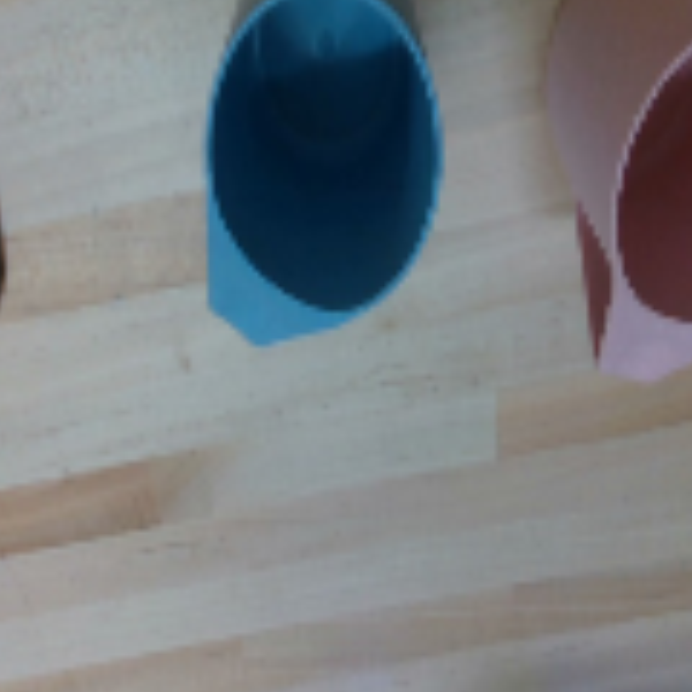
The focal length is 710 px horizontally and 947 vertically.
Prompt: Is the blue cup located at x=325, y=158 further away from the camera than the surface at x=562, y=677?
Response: no

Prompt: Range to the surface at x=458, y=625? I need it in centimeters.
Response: 43.9 centimeters

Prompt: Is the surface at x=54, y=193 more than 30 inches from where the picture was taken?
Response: no

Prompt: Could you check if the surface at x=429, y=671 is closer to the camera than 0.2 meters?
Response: no

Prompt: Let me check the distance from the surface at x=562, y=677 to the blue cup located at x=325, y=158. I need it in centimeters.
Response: 30.0 centimeters

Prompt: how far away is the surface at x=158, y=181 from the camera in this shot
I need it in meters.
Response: 0.327 meters

